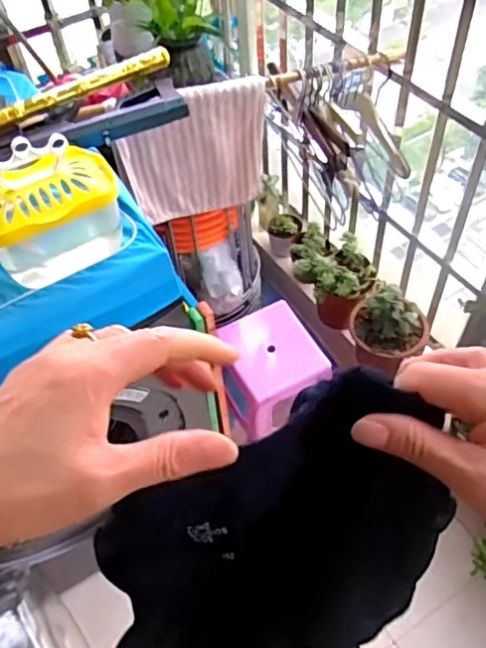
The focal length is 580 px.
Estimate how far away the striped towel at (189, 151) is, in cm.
113.9
